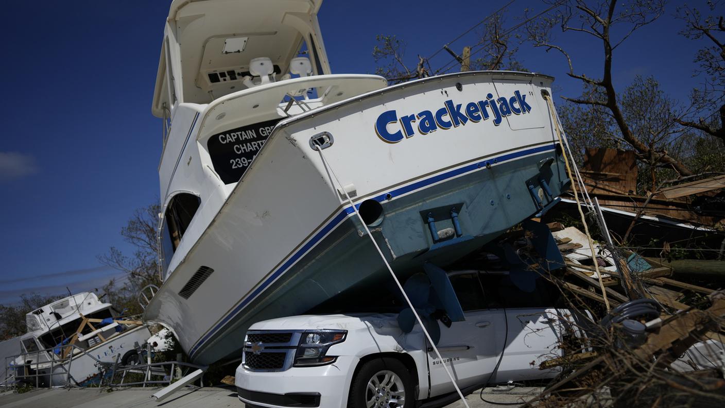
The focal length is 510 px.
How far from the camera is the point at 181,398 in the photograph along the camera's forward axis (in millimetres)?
7926

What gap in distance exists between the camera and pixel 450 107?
5.11 metres

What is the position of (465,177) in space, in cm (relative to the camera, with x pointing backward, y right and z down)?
(-499, 102, -26)

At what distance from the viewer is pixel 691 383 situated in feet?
9.10

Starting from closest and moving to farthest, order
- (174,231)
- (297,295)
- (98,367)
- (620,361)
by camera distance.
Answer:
(620,361) → (297,295) → (174,231) → (98,367)

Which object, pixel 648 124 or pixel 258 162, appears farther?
pixel 648 124

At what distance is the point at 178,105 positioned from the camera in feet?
23.6

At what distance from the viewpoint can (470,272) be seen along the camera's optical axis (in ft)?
17.9

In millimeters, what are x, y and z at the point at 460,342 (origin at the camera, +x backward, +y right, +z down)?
(-4957, 957, 1362)

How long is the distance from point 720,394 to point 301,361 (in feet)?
9.56

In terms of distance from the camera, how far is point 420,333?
4773 millimetres

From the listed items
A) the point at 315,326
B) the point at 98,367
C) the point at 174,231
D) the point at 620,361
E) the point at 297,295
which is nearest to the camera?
the point at 620,361

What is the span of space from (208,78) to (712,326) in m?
8.11

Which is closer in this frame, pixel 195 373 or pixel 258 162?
pixel 258 162

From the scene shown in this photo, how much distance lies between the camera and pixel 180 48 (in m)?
7.92

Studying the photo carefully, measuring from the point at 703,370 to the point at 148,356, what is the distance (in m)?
9.38

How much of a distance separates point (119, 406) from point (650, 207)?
899 centimetres

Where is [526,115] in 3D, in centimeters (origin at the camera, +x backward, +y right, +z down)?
(-582, 189, -102)

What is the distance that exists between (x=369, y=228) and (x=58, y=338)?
14472 mm

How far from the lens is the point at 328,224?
4.59 m

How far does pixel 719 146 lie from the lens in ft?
48.3

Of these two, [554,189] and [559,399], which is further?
[554,189]

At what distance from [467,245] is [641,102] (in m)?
11.8
